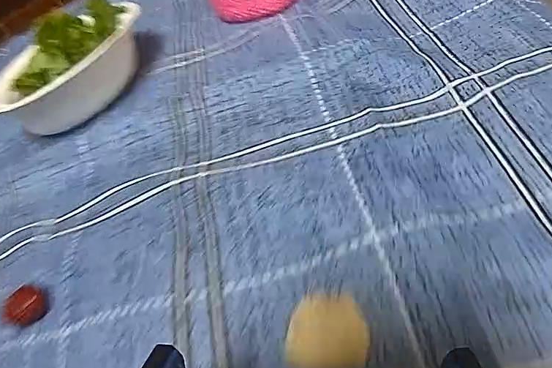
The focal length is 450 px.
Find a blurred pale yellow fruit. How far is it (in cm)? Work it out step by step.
Position in the image: (327, 333)
Opposite edges: (286, 333), (370, 333)
Size in pixels = 370 − 286 = 84 px
Physical size ≈ 2.8 cm
Distance from the camera = focal length × physical size / size in pixels = 450 × 2.8 / 84 = 15.0 cm
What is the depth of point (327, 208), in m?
0.19
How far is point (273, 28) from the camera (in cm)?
30.9
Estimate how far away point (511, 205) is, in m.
0.17
